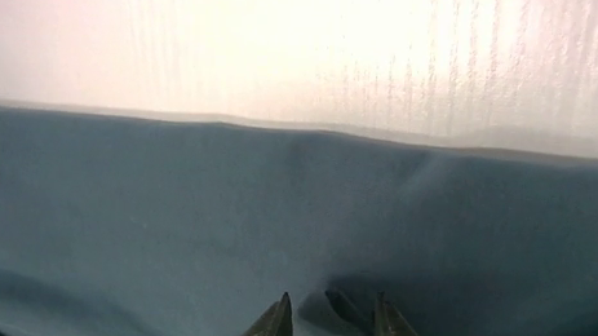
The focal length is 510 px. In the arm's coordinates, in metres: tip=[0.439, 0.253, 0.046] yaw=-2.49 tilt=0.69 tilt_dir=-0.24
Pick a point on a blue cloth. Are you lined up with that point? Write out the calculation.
Blue cloth: at (115, 247)
Going straight down, the gripper lands at: (360, 287)
Gap right in the image ≈ -0.116 m
Gap up in the image ≈ -0.005 m, after correcting for the viewing angle (in raw pixels, the point is above the landing spot)
Image right, in the arm's axes = (cos(yaw), sin(yaw)) = (cos(-2.49), sin(-2.49)) = (-0.795, -0.606)
Image up, in the arm's axes = (-sin(yaw), cos(yaw)) = (0.606, -0.795)
Move = gap right × image right + gap up × image up = -0.116 × (-0.795, -0.606) + (-0.005) × (0.606, -0.795) = (0.089, 0.074) m
Goal = tip + move = (0.439, 0.253) + (0.089, 0.074) = (0.528, 0.327) m
Distance to move = √(0.089² + 0.074²) = 0.116 m
Lined up (within 0.02 m)? 0.116 ≥ 0.02, so no
